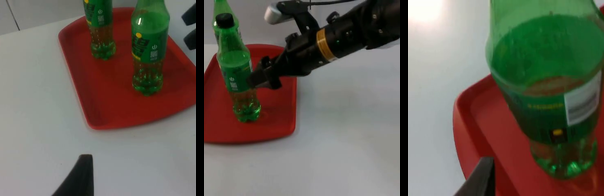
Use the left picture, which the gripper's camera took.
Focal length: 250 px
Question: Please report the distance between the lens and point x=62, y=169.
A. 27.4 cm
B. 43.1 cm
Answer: B. 43.1 cm

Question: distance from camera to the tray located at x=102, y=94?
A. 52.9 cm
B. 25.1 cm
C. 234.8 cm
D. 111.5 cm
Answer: A. 52.9 cm

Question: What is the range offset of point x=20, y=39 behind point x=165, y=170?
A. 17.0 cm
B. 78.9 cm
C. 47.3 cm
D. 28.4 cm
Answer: D. 28.4 cm

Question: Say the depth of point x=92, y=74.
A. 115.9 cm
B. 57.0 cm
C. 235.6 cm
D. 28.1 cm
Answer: B. 57.0 cm

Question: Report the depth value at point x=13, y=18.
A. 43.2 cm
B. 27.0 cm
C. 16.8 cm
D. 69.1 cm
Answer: D. 69.1 cm

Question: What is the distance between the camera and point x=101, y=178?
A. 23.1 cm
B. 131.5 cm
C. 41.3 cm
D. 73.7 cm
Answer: C. 41.3 cm

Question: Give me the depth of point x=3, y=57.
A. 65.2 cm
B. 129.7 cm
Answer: A. 65.2 cm

